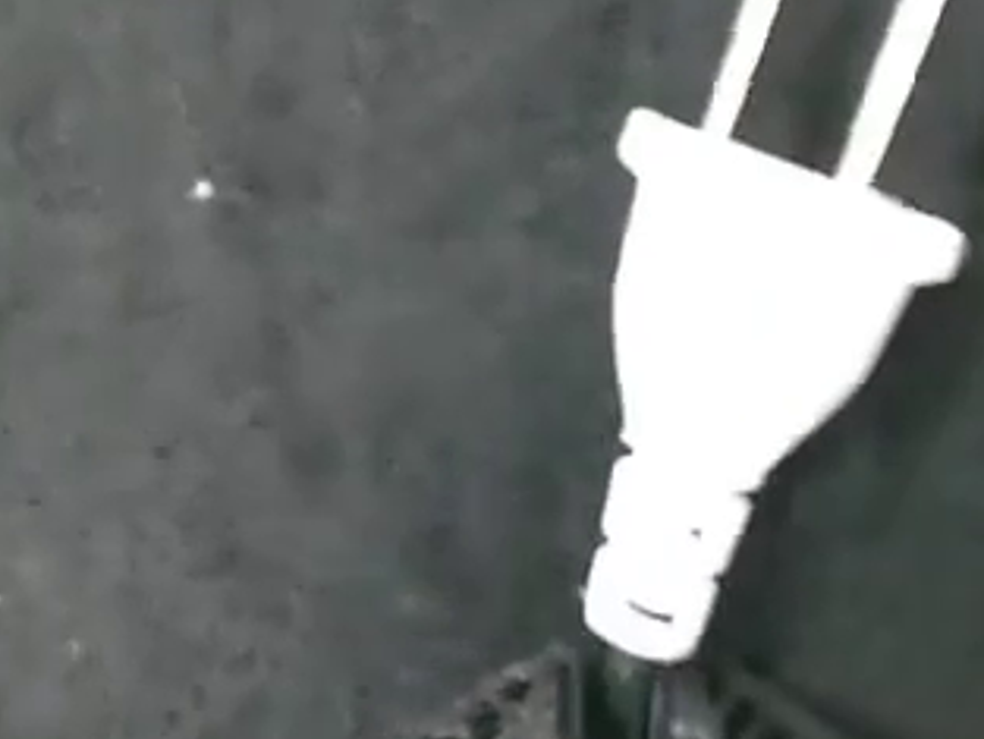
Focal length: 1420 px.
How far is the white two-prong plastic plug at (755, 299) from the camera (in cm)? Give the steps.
Physical size ≈ 2.1 cm
Opposite edges: (613, 289), (905, 310)
Size in the image = sqrt((905 - 613)^2 + (310 - 289)^2) = 293 px
Depth = focal length * physical size / size in the image = 1420 * 2.1 / 293 = 10.2 cm
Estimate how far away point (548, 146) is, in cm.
11.3
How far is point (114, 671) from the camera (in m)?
0.130
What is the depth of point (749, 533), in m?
0.116
